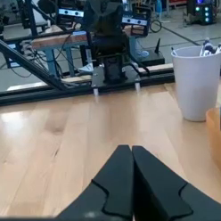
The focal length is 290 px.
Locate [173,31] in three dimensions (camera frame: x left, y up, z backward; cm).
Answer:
(-114.5, 144.3, -529.7)

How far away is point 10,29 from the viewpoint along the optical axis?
7.379 ft

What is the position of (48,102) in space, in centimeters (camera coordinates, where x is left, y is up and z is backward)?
(16.1, 2.2, -74.7)

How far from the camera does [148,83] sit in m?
0.754

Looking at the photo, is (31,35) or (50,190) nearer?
(50,190)

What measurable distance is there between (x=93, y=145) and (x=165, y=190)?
432 mm

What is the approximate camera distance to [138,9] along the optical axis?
572mm

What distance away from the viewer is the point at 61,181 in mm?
415

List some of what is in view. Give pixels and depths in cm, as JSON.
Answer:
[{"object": "white cup", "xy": [194, 82], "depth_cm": 49.7}]

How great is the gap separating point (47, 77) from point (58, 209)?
17.61 inches

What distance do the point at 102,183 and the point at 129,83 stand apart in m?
0.674

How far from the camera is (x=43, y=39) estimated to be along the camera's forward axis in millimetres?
1966

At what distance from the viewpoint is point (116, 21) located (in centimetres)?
54.6

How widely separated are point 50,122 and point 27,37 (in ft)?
5.333

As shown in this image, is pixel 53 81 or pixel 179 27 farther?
pixel 179 27

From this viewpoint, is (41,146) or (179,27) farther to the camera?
(179,27)

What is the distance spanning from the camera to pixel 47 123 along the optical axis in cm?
61.7

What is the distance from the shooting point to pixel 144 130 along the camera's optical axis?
1.724ft
